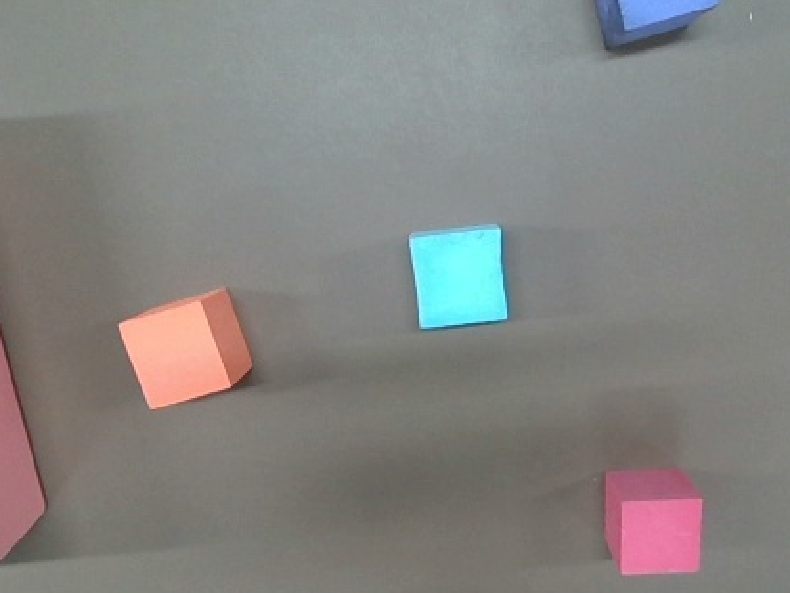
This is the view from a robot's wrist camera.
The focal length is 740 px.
Input: Tell me whether the blue block @ (x=458, y=261) is left or right of the orange cube @ (x=186, y=347) in the image.
Output: Right.
Input: Does the orange cube @ (x=186, y=347) span more than 170 millimeters in width? Return a boolean.
Output: False
Input: Is the blue block @ (x=458, y=261) small enough across to fit between gripper fingers set to 40 millimeters? Return a boolean.
Output: False
